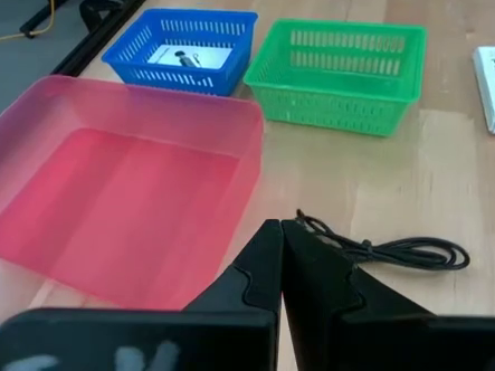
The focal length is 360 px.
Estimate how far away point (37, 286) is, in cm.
30.0
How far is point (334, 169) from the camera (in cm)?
33.0
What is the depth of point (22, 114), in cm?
37.4
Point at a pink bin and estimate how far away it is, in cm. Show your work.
Location: (94, 190)
Edge pixels: (48, 275), (123, 85)
Apparent span = sqrt((123 - 48)^2 + (275 - 85)^2) = 204 px
Actual span: about 19.0 cm
Depth = focal length * actual span / apparent span = 360 * 19.0 / 204 = 33.5 cm
